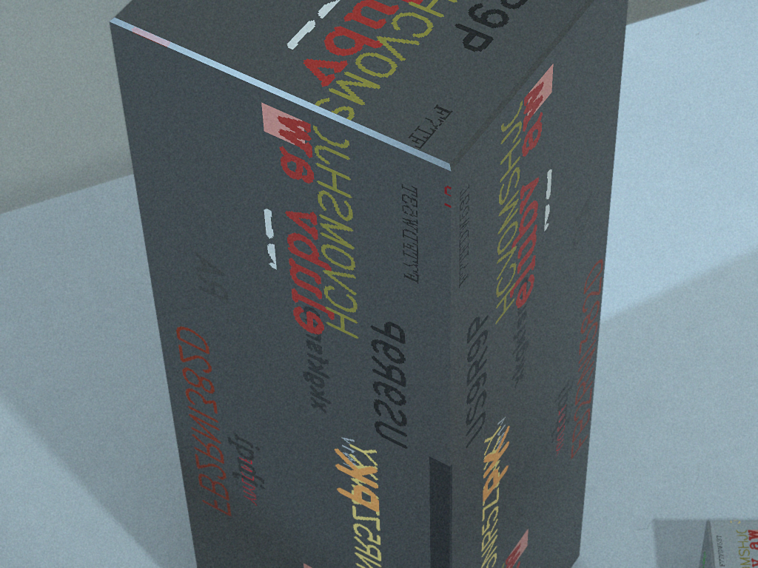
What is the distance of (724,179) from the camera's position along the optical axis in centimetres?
66.0

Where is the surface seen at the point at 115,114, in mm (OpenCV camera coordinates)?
(-133, -86, 1066)

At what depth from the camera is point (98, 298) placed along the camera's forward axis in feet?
2.079

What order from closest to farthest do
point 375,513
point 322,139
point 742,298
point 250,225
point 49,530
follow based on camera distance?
point 322,139
point 250,225
point 375,513
point 49,530
point 742,298

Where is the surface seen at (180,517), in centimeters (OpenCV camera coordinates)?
(-5.4, 6.4, 58.1)

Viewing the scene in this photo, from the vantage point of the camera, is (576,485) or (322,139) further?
(576,485)

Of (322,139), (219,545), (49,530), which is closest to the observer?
(322,139)

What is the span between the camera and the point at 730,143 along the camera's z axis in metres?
0.670

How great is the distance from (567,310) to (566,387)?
1.21 inches

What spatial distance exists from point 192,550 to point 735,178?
0.211 metres

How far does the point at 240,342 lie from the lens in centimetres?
45.4

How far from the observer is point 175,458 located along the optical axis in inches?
23.40

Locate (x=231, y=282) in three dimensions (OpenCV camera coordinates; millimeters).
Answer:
(-31, 0, 440)

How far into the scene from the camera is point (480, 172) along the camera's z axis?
386 mm

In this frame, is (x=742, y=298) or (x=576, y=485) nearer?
(x=576, y=485)

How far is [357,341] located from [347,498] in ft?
0.194

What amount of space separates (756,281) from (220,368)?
223 millimetres

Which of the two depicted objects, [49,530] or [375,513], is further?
[49,530]

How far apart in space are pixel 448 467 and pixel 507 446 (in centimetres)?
3.2

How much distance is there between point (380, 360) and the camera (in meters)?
0.428

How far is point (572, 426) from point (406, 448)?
0.252ft

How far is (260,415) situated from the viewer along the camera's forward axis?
0.471 metres

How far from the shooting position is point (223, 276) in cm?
44.0
